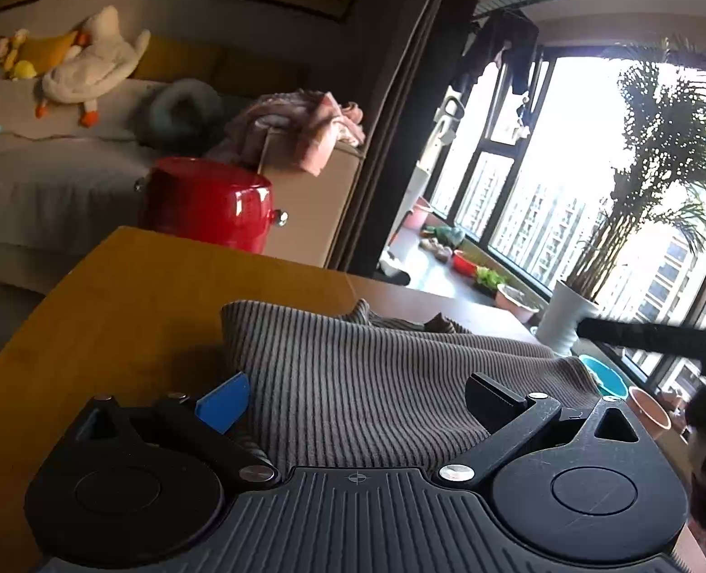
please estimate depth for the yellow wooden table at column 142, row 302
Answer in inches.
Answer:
It's about 8.6 inches away.
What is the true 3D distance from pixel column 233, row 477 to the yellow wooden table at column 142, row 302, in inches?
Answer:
Estimated: 8.2 inches.
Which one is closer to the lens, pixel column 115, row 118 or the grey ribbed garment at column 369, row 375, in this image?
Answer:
It looks like the grey ribbed garment at column 369, row 375 is nearer.
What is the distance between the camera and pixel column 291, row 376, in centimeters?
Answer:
Approximately 15.6 centimeters.
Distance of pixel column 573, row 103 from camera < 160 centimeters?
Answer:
No
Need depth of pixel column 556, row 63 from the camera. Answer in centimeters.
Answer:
Maybe 212.2 centimeters.
